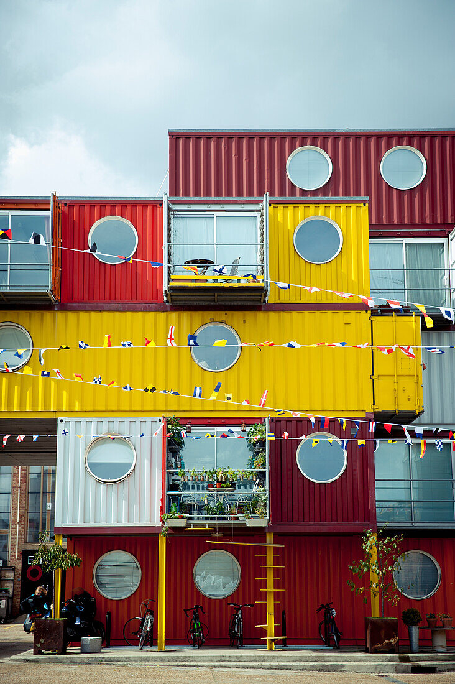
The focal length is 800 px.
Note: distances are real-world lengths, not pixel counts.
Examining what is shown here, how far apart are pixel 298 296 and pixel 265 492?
533 centimetres

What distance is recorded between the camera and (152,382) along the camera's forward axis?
20672 millimetres

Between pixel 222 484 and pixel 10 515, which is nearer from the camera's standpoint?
pixel 222 484

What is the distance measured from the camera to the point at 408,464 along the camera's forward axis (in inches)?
869

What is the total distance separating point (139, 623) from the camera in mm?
19812

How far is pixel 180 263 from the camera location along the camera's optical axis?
2084 cm

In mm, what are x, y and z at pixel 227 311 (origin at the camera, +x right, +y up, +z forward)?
(-8, 791, 21062)

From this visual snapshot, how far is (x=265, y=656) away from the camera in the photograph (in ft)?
58.3

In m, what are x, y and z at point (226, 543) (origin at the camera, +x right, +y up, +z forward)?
(-0.02, -4.86, 19.34)

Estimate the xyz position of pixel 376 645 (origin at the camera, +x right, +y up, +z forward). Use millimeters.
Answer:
(3369, -6843, 18094)

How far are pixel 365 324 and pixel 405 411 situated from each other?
247cm

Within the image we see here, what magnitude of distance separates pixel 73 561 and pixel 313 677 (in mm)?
6254

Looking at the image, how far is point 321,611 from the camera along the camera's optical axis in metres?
20.0

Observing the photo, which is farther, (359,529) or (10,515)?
(10,515)

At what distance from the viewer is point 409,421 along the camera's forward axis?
21406mm

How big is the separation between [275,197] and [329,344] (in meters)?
5.31

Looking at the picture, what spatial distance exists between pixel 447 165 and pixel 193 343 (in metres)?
9.91

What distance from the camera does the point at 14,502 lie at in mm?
43000

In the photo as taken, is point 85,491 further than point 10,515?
No

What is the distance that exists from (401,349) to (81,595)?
10024 millimetres

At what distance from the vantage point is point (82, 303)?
21094 mm
